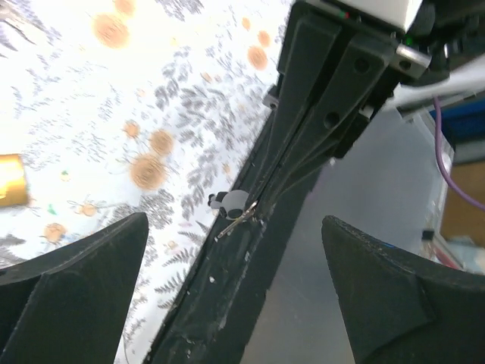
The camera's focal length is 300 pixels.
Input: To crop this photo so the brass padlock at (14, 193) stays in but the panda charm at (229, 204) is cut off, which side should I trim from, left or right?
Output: Right
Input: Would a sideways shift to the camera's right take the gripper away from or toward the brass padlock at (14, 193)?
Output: Away from
